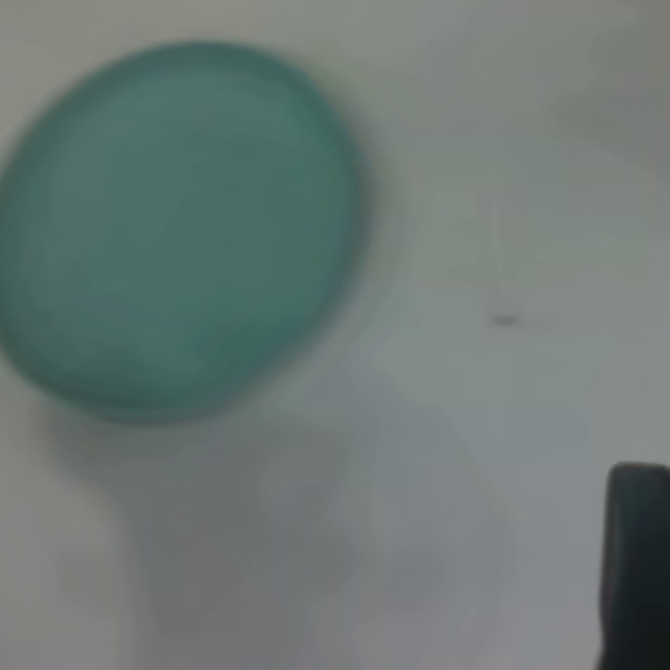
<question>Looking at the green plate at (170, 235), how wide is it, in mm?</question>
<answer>I'd estimate 196 mm.</answer>
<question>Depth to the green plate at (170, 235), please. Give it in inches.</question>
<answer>It's roughly 21.2 in from the lens.</answer>
